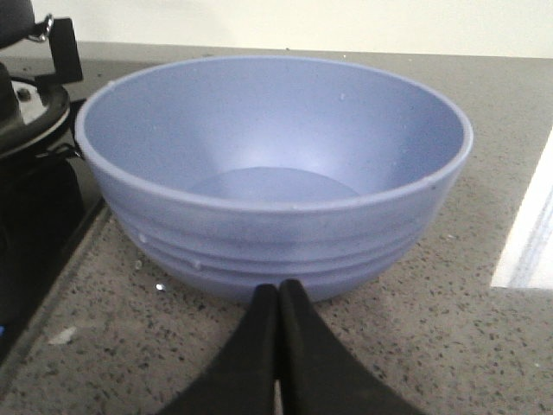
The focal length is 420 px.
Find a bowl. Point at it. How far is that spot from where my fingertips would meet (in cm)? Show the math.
Where the fingertips would meet: at (282, 313), depth ≈ 11.7 cm
Bowl: at (251, 170), depth ≈ 25.0 cm
Forward = object depth - fingertip depth = 25.0 - 11.7 = 13.3 cm
Right of the fingertips ≈ -1.8 cm
Down from the fingertips ≈ -4.8 cm
Straight-line distance = √(forward² + right² + down²) = √(13.3² + (-1.8)² + (-4.8)²) = 14.3 cm
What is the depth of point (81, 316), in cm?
17.1
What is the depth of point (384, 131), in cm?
21.4
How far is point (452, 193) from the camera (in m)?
0.261
